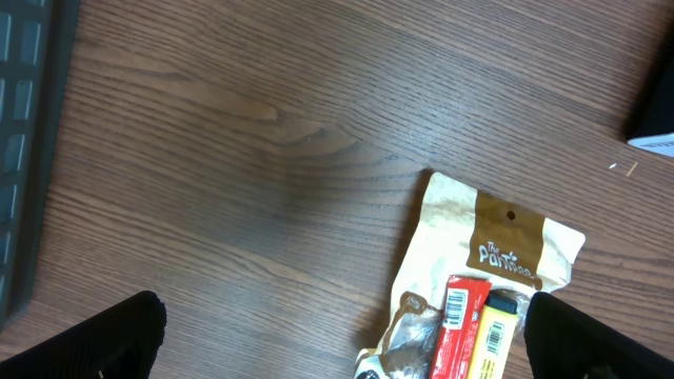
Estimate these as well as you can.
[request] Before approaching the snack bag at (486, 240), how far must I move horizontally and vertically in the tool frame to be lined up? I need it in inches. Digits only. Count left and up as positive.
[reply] -4.5, -3.1
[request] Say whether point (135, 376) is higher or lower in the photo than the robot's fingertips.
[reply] lower
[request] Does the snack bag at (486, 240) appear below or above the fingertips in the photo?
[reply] above
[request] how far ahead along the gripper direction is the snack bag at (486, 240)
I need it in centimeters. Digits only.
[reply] 14.9
